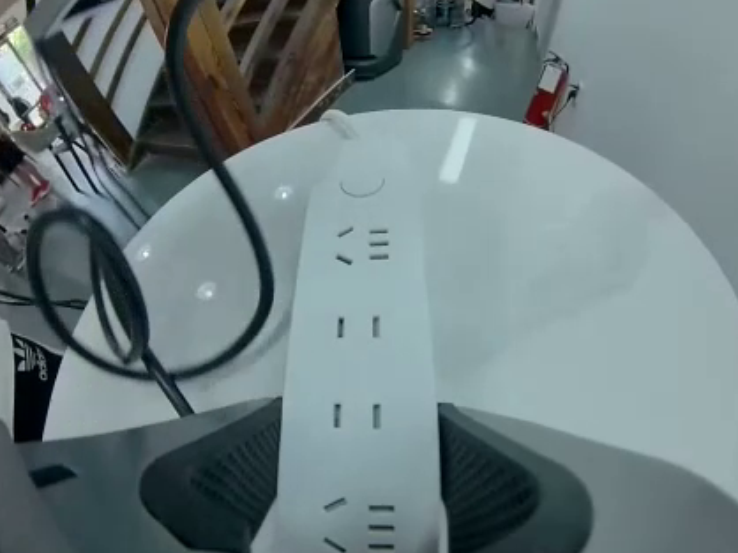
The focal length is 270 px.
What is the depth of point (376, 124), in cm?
20.4
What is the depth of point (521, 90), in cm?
162.3
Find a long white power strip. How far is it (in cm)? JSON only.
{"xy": [357, 509], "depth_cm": 6.7}
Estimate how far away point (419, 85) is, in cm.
169.6
